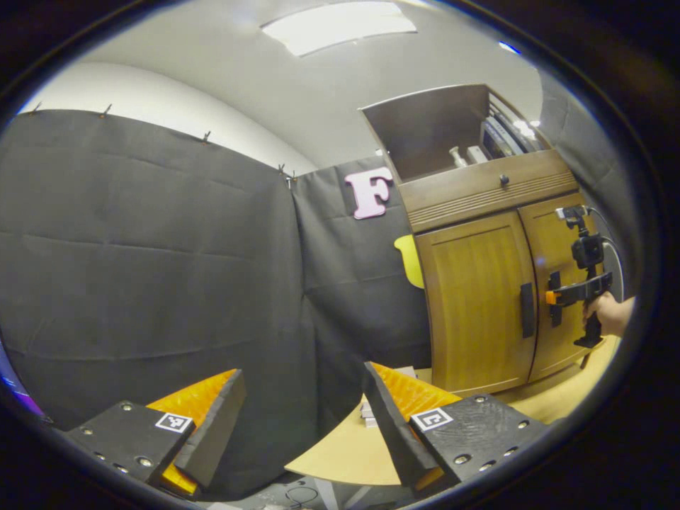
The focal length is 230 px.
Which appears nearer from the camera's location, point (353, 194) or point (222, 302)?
point (222, 302)

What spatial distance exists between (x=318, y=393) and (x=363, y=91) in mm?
2871

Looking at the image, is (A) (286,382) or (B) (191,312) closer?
(B) (191,312)

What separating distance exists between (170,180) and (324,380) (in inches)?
59.88

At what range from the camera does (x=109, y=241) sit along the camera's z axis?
0.54m

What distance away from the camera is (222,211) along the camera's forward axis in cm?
109.7

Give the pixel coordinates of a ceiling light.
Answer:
(337, 24)

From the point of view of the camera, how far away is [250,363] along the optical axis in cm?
92.8

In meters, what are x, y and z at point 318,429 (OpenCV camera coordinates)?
(-0.069, 1.311, 1.076)

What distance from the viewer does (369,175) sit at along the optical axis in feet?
4.21

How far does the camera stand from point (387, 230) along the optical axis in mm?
1187

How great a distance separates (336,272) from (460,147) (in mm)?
977

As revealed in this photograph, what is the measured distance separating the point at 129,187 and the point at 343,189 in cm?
118.5

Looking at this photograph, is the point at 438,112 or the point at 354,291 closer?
the point at 438,112

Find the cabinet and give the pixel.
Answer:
[485,297]

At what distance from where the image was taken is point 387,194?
3.979 ft

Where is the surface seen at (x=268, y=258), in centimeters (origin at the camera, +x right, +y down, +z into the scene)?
(-41.4, 2.5, 127.4)

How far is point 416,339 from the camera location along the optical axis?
3.394 ft

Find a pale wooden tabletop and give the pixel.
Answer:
[343, 452]

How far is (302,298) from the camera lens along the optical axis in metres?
1.27
